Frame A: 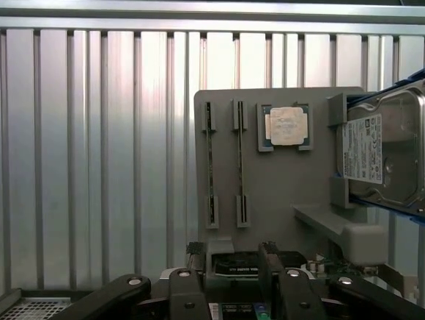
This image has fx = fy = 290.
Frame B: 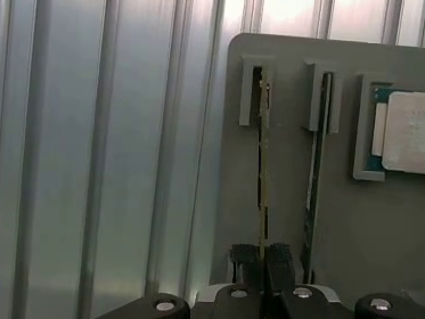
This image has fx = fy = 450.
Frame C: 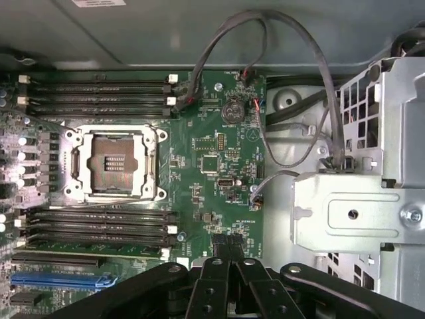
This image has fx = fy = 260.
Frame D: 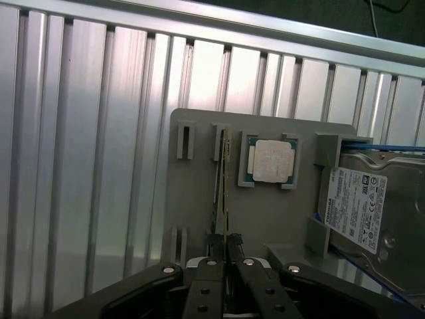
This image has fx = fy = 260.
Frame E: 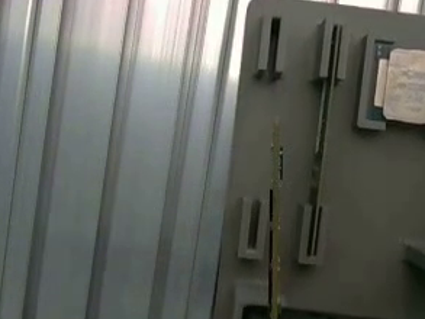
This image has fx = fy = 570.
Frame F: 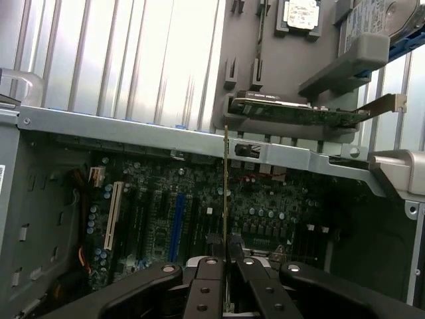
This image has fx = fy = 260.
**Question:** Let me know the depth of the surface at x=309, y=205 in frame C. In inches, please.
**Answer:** About 6.4 inches

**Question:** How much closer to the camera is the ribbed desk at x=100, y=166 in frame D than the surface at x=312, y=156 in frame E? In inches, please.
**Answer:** 3.3 inches

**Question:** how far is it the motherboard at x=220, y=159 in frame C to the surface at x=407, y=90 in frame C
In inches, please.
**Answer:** About 5.9 inches

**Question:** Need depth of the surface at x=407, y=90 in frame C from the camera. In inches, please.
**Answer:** About 6.3 inches

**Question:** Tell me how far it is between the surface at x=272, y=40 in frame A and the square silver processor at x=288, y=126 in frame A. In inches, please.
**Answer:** About 4.4 inches

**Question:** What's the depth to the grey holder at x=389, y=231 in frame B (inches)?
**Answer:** About 10.1 inches

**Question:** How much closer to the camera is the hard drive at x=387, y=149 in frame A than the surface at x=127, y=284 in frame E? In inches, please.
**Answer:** 4.7 inches

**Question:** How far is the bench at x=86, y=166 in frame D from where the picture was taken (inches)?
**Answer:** About 10.5 inches

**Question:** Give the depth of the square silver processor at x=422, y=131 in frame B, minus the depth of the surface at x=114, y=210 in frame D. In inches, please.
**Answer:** -1.6 inches

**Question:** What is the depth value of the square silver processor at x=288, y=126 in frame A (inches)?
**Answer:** About 13.0 inches

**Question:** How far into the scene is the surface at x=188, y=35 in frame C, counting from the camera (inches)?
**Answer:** About 7.4 inches

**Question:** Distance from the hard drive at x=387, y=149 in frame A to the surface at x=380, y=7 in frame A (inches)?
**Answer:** About 8.6 inches

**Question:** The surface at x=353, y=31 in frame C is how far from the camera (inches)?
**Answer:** About 7.0 inches

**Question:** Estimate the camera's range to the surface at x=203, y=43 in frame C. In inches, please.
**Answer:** About 7.9 inches

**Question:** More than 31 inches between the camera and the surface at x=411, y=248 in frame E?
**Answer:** No

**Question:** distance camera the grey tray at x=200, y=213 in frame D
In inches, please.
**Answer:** About 10.9 inches

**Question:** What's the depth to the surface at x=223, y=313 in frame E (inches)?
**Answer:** About 14.0 inches

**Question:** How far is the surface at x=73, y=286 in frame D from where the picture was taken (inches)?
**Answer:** About 10.9 inches

